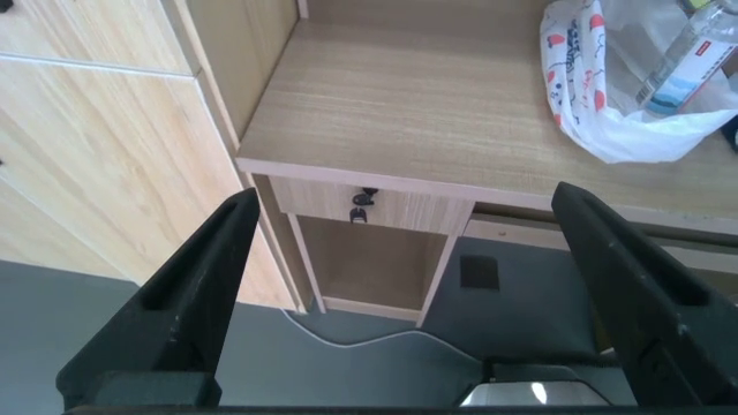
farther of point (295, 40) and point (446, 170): Point (295, 40).
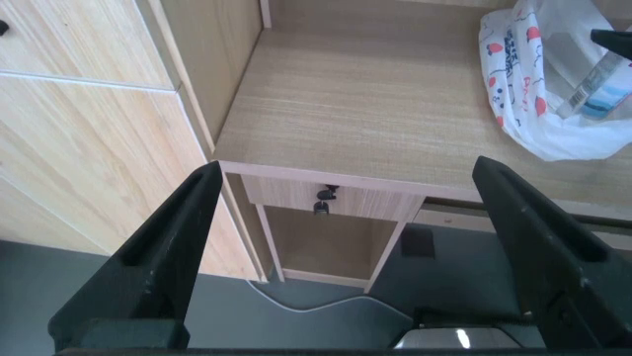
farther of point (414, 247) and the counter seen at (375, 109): Point (414, 247).
